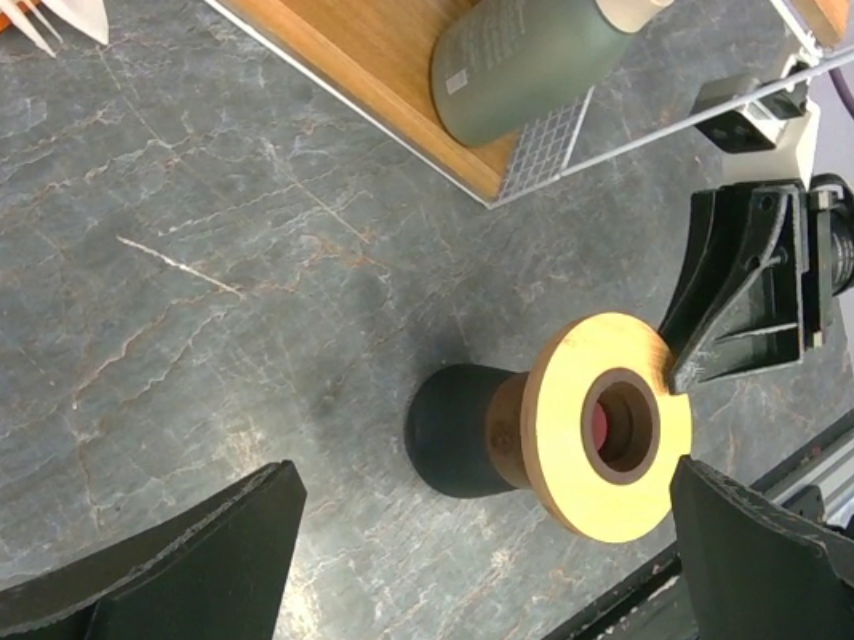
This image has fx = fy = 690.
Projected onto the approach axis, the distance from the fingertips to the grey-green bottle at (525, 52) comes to 0.31 metres.
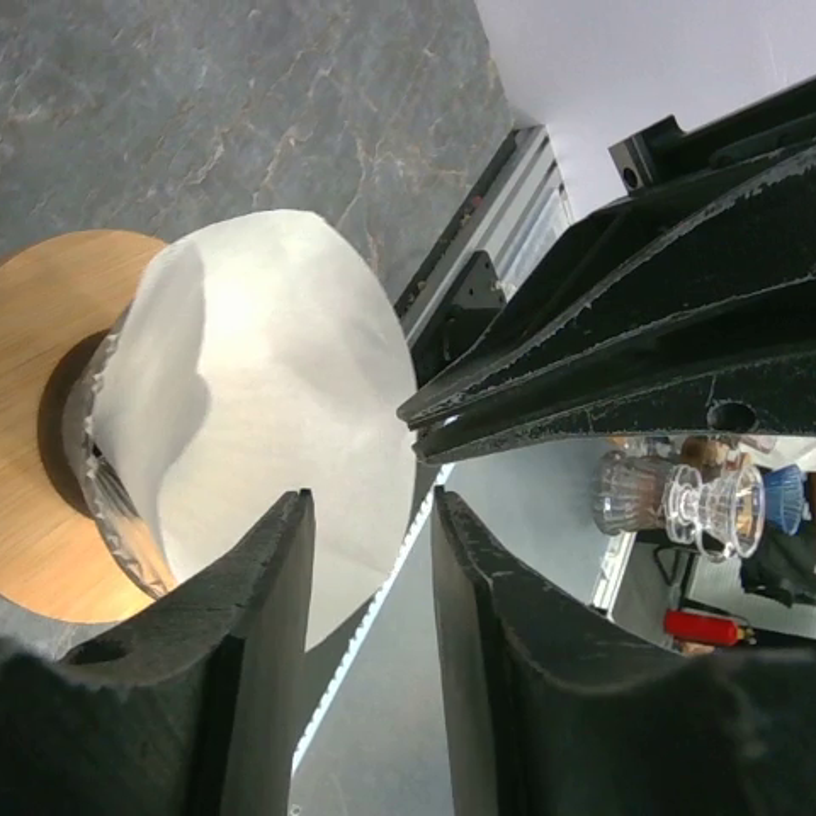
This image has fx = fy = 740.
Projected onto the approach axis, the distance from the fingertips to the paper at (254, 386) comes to 0.02 metres.
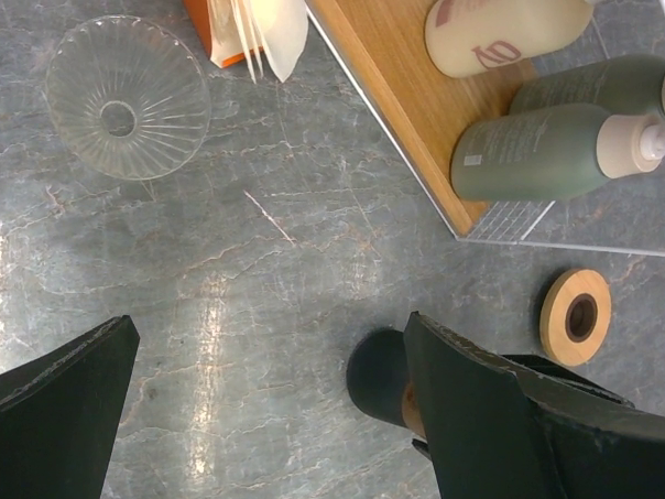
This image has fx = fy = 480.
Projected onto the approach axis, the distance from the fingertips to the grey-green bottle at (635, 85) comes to 0.28 metres.
